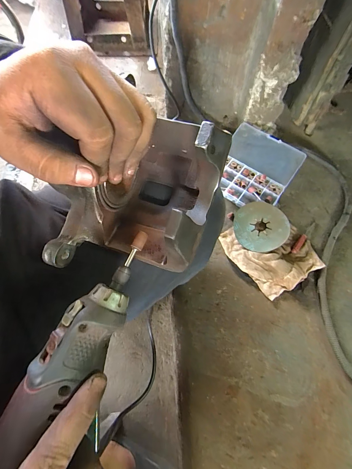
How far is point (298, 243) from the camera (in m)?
0.50
